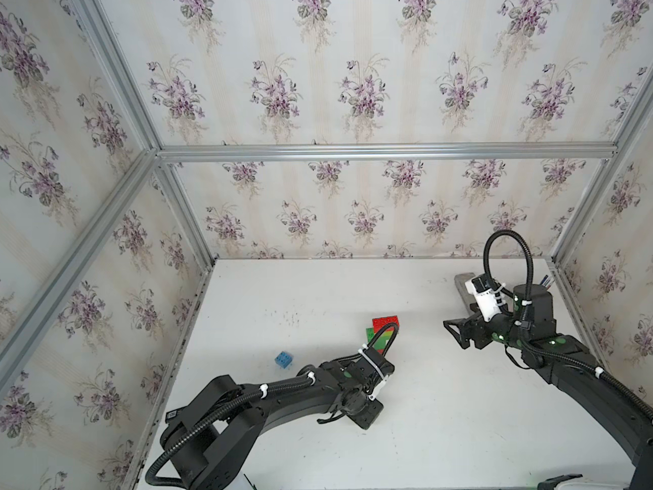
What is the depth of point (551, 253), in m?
1.272
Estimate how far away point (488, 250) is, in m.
0.662
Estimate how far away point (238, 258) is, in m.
1.240
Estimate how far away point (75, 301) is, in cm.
72.0
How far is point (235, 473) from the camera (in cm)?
47.6
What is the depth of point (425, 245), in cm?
123.6
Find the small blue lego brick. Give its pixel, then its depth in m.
(284, 358), 0.970 m
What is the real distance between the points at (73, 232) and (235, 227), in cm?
47.7
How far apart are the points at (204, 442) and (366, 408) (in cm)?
37.8
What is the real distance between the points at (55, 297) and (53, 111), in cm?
33.9
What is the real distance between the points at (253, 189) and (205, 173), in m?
0.131
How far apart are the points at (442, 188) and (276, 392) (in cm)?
79.3
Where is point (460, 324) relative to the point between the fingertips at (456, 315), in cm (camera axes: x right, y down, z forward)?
-1.5, 1.4, -10.1
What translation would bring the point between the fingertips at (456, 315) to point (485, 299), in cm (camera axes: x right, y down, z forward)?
3.5, -3.6, -10.1
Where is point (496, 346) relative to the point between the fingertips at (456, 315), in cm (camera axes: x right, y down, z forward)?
6.3, 6.0, -8.7
